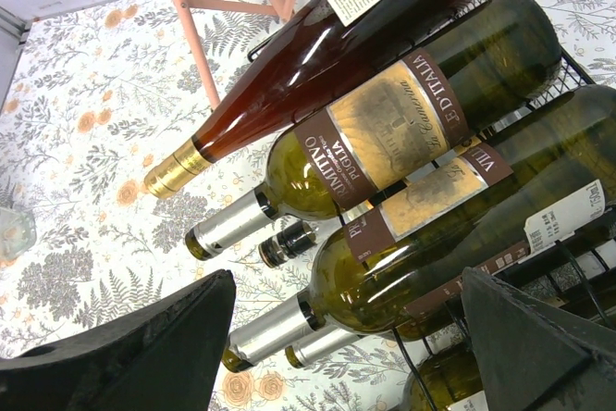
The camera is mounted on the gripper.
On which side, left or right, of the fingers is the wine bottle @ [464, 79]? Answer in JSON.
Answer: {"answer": "right"}
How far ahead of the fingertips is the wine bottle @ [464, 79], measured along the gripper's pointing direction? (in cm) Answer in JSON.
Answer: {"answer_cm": 15}
